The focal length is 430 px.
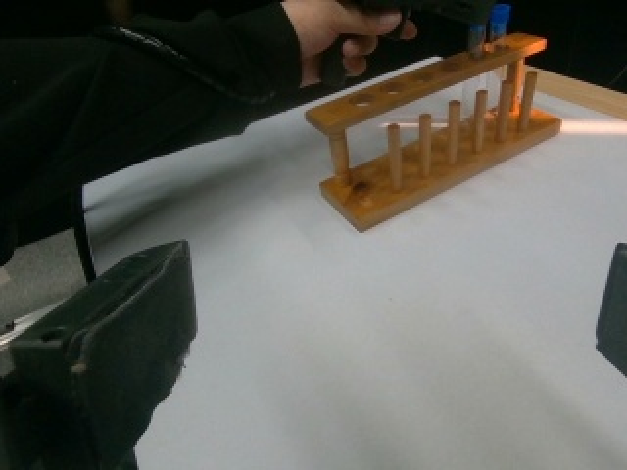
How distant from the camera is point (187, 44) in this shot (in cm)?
33.2

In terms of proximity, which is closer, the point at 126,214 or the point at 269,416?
the point at 269,416

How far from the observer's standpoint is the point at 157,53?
327 millimetres

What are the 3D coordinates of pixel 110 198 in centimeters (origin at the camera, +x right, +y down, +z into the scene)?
(-20.9, -3.8, 46.1)

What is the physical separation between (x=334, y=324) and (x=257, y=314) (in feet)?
0.183

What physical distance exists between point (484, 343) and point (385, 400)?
0.229ft

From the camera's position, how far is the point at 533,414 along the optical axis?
0.211 meters

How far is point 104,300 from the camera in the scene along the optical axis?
6.9 centimetres

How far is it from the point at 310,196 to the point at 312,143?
0.326 ft

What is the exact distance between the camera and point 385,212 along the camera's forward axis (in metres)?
0.345

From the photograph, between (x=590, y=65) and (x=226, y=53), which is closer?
(x=226, y=53)

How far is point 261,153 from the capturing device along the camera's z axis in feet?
1.562

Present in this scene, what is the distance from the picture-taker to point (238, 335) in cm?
28.9

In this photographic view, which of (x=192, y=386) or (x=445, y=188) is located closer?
(x=192, y=386)

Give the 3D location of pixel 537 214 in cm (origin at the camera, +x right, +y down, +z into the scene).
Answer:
(17.8, -1.6, 32.2)

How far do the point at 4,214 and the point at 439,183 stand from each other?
331 millimetres

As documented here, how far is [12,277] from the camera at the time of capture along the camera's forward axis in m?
1.464

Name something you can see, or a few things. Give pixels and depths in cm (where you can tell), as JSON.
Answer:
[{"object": "rack", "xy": [428, 126], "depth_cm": 32.6}, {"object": "blue-capped tubes", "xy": [498, 16]}]
